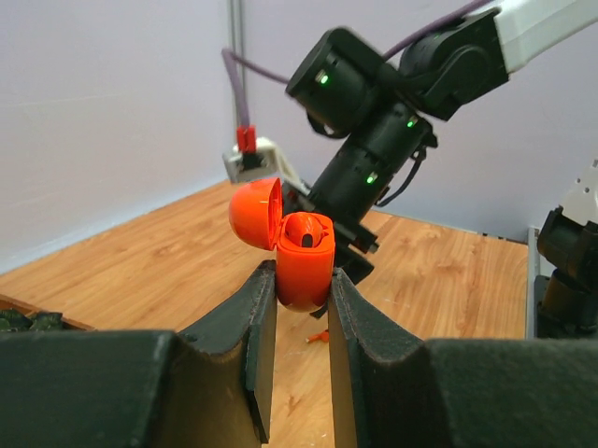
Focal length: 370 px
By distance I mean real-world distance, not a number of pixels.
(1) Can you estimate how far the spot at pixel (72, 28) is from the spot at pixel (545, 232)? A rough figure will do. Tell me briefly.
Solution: Approximately 766 millimeters.
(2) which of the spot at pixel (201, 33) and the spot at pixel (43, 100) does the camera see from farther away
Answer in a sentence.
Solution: That's the spot at pixel (201, 33).
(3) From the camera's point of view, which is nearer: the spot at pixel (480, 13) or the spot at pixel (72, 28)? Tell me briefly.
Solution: The spot at pixel (480, 13).
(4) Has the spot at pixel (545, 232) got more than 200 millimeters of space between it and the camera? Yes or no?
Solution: yes
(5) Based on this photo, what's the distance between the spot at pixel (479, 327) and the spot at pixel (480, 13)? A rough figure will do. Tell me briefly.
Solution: Roughly 363 millimeters.
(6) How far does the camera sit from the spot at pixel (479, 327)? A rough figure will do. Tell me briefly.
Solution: Somewhere near 472 millimeters.
